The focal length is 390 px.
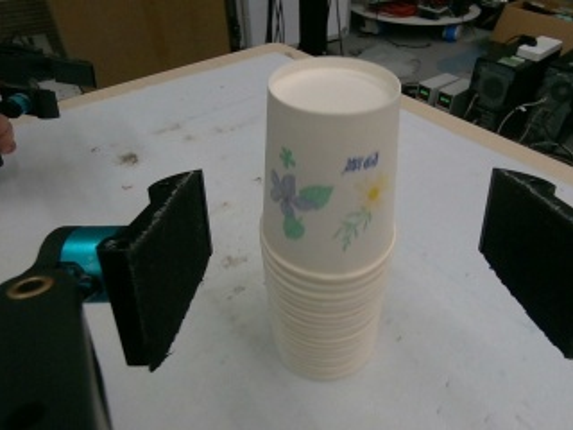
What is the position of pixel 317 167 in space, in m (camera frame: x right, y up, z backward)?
(0.012, 0.018, -0.147)

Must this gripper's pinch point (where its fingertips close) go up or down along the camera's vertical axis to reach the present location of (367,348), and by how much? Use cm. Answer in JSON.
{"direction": "down", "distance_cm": 8.0}

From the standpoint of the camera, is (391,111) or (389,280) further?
(389,280)

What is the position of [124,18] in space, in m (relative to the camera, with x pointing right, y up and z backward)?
(-0.678, 0.827, -1.682)

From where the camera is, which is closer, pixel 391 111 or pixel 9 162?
pixel 391 111

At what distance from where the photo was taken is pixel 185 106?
55.1cm

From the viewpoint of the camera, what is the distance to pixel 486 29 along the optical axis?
281.7 cm

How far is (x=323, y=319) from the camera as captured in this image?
21.0 centimetres

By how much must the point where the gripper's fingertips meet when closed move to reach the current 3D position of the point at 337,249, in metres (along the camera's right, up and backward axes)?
(0.006, -0.009, -0.063)

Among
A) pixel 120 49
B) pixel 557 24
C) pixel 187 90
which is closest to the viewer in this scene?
pixel 187 90

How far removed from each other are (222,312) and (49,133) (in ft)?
1.21

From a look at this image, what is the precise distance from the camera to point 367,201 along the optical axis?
0.16 m

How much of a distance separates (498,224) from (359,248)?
0.269 ft

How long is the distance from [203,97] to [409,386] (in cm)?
47.1

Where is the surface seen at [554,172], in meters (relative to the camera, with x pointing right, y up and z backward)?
(0.303, 0.048, -0.417)

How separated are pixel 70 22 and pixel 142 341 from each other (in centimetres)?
191.1

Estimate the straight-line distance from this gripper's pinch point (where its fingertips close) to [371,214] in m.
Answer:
0.06

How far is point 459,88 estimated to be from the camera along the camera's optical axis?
171.8 cm

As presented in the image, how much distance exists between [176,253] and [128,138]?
17.51 inches

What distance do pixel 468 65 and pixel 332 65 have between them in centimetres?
258.8

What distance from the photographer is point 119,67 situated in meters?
1.78

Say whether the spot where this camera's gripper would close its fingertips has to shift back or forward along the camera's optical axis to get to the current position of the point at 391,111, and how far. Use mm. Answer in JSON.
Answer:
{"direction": "forward", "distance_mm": 30}

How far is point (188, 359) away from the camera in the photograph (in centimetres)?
27.0

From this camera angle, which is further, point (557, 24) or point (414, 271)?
point (557, 24)

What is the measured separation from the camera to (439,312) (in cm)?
28.6

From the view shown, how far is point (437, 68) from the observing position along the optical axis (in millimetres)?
2321

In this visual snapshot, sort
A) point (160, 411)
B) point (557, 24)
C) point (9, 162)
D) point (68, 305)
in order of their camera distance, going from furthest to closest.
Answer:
point (557, 24) > point (9, 162) > point (160, 411) > point (68, 305)
